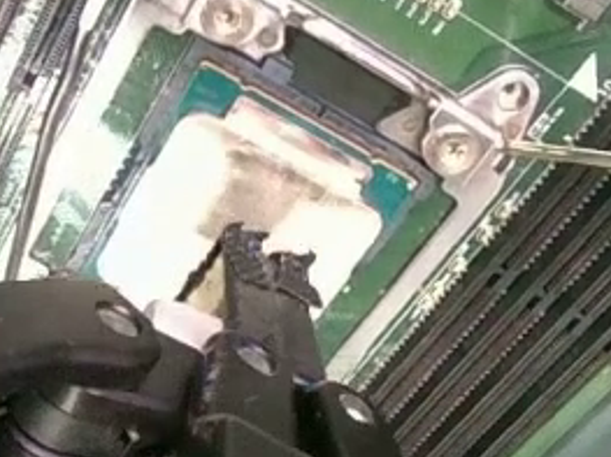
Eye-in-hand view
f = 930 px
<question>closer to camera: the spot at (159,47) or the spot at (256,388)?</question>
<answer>spot at (256,388)</answer>
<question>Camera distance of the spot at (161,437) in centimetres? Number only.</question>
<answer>10.8</answer>
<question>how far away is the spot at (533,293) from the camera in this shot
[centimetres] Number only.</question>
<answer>18.8</answer>
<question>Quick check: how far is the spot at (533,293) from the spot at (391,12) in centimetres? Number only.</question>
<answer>6.3</answer>
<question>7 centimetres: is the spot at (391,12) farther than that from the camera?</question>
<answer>Yep.</answer>
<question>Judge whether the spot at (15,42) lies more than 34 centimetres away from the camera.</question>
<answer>Nope.</answer>
